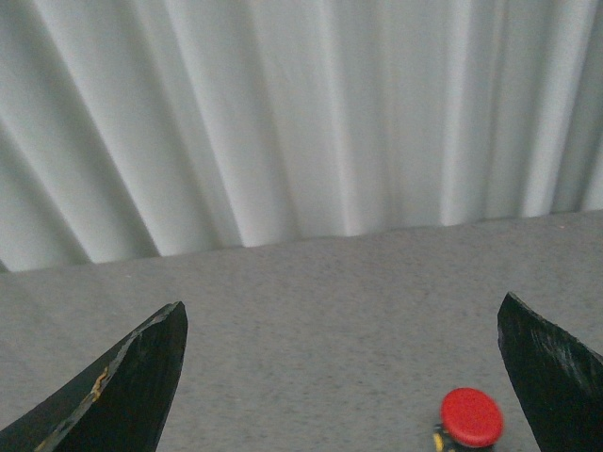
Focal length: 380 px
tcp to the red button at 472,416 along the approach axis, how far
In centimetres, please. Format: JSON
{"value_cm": 6.5}
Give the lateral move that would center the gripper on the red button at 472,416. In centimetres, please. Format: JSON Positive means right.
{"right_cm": 9.7}
